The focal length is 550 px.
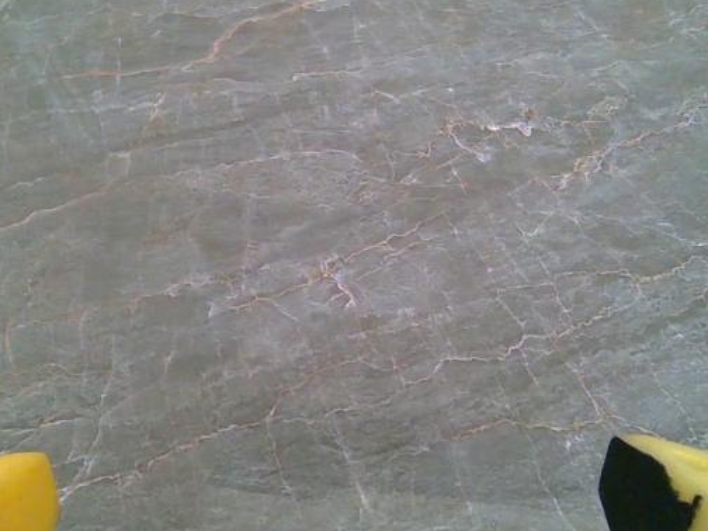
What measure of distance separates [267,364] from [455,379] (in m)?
0.06

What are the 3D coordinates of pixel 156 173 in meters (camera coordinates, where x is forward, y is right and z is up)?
(0.232, -0.085, 0.040)

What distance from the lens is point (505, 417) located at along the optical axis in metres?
0.17

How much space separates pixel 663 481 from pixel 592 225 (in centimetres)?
14.0

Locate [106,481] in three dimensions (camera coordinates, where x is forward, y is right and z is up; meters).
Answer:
(0.157, -0.073, -0.063)

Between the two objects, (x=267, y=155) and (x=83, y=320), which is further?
(x=267, y=155)

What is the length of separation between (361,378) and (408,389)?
15 mm

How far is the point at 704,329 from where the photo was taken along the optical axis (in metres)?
0.18

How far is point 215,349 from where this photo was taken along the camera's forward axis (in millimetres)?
182

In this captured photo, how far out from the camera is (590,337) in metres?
0.18

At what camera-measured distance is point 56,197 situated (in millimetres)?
226

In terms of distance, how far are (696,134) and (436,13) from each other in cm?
14.0

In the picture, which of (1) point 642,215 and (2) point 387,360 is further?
(1) point 642,215

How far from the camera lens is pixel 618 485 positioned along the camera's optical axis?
0.302 ft

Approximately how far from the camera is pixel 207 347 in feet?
0.60

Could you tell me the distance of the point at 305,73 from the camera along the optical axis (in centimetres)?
27.0

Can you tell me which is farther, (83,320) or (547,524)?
(83,320)

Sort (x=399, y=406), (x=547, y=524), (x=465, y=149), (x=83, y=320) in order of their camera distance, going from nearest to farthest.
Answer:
(x=547, y=524) → (x=399, y=406) → (x=83, y=320) → (x=465, y=149)

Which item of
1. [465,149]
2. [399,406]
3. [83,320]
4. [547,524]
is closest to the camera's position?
[547,524]

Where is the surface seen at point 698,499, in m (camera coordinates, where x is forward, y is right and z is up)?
(0.075, 0.045, -0.031)

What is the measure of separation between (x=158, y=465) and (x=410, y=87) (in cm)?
19.3

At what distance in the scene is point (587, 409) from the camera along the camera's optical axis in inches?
6.55

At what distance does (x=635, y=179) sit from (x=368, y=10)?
0.17 metres
